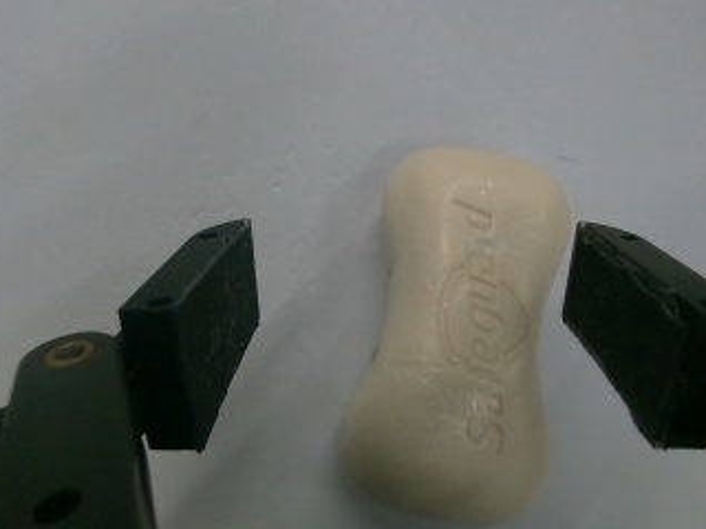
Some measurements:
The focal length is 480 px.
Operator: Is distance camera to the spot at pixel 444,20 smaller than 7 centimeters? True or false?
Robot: false
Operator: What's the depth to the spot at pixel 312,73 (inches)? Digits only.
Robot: 6.1
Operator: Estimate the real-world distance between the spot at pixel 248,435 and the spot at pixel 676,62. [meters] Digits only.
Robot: 0.186
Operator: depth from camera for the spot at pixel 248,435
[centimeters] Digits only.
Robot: 13.2
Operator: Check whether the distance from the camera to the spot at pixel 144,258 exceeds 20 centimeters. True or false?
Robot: false
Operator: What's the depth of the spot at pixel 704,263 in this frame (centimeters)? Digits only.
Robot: 14.6
